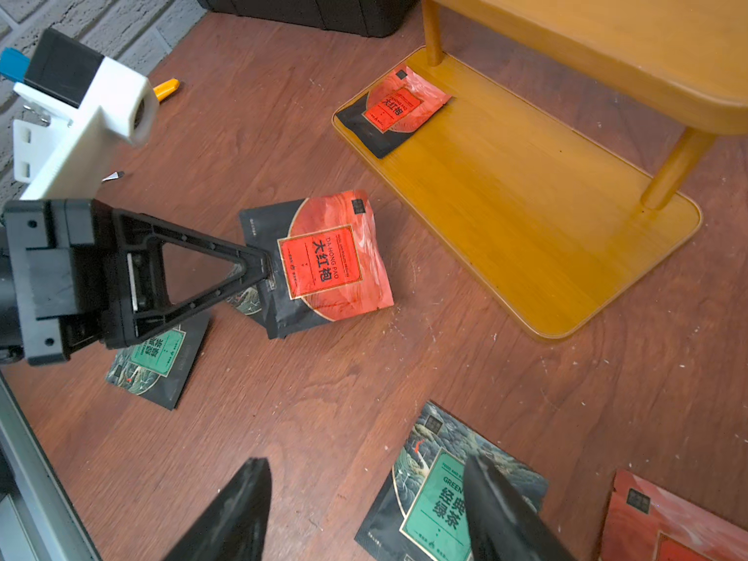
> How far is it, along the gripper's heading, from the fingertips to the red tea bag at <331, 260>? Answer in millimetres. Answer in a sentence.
In the gripper's forward direction, the gap from the tips to the red tea bag at <331, 260> measures 157 millimetres.
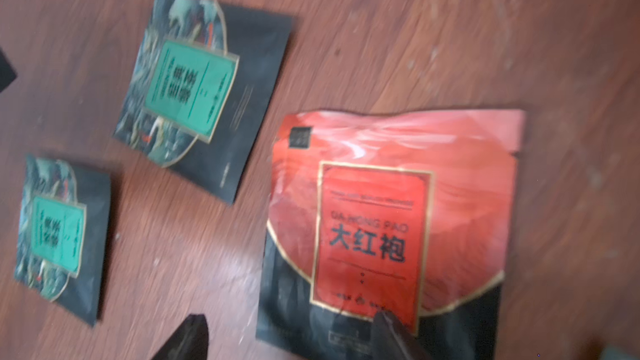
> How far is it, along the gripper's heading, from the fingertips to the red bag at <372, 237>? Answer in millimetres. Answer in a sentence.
In the gripper's forward direction, the gap from the tips to the red bag at <372, 237> measures 17 millimetres.
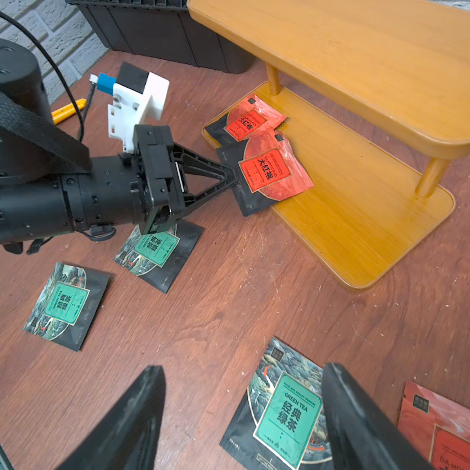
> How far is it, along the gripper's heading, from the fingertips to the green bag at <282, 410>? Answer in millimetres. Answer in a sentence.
In the gripper's forward direction, the gap from the tips to the green bag at <282, 410> measures 69 millimetres.
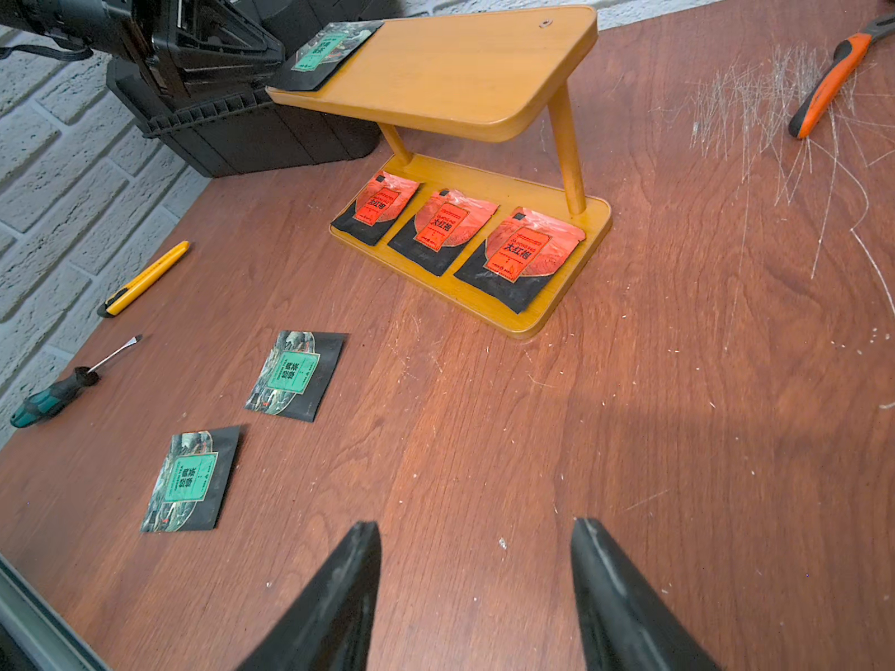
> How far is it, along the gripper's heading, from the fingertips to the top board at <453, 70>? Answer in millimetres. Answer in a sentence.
In the gripper's forward direction, the gap from the tips to the top board at <453, 70> measures 209 millimetres.
